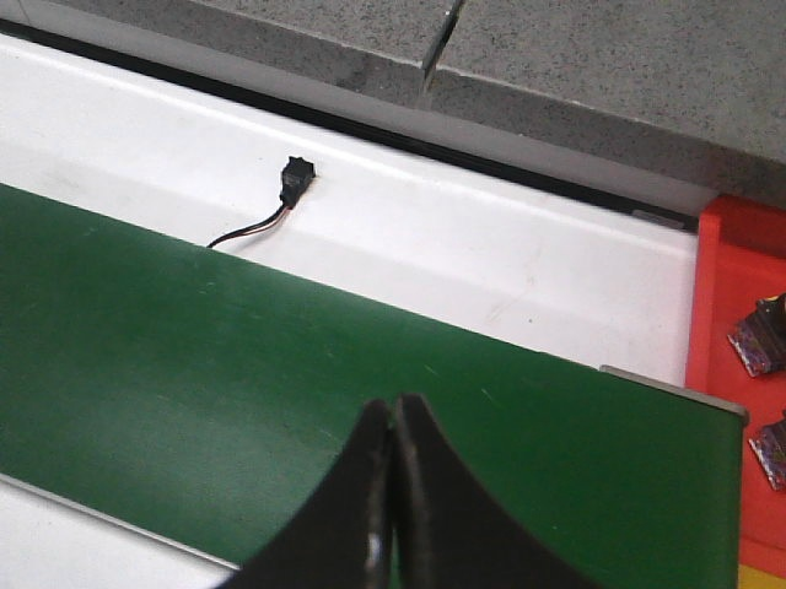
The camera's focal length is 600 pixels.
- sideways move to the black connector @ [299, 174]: left: 69mm
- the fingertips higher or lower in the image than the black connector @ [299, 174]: lower
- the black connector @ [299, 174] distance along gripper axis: 355mm
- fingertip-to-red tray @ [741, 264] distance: 407mm
